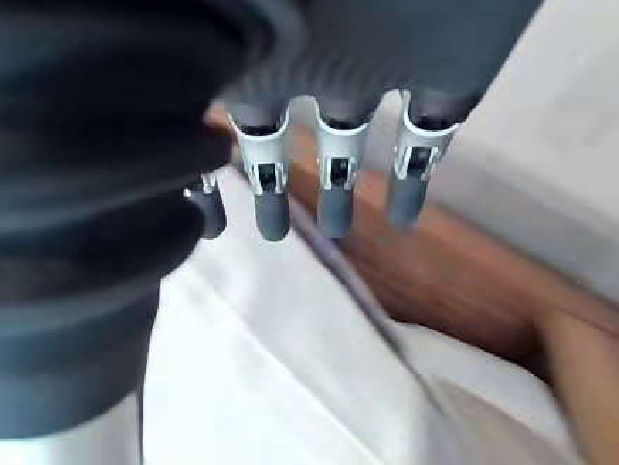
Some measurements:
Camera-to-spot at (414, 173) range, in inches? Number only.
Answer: 6.6
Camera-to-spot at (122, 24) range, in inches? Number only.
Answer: 2.0
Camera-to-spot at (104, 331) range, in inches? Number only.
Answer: 2.7
